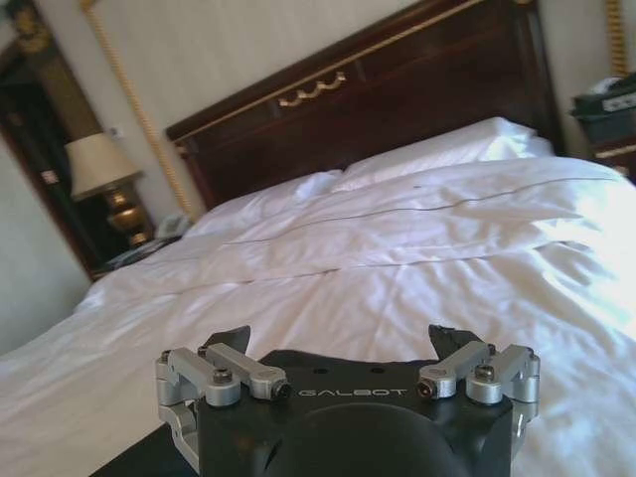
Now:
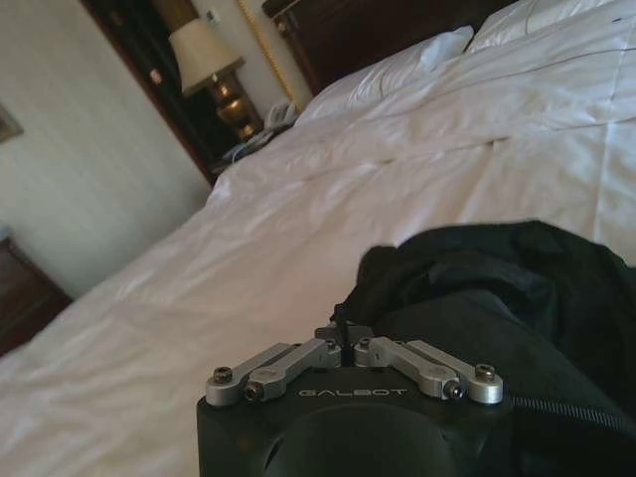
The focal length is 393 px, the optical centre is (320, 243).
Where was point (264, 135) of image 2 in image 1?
[155, 244]
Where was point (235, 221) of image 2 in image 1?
[95, 333]
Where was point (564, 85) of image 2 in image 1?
[377, 231]
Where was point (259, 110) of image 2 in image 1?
[154, 220]
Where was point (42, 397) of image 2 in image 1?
out of view
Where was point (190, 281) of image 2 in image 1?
[23, 401]
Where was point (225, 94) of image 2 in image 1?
[118, 203]
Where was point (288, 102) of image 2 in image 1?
[183, 215]
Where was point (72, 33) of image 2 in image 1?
out of view
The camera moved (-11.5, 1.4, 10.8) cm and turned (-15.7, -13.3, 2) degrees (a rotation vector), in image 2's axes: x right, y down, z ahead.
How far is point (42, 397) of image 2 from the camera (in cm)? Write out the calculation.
Match in image 1: out of view, so can't triangulate
Estimated depth ≈ 84.8 cm
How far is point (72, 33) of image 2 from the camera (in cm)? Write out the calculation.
Match in image 1: out of view, so can't triangulate
Estimated depth ≈ 304.8 cm
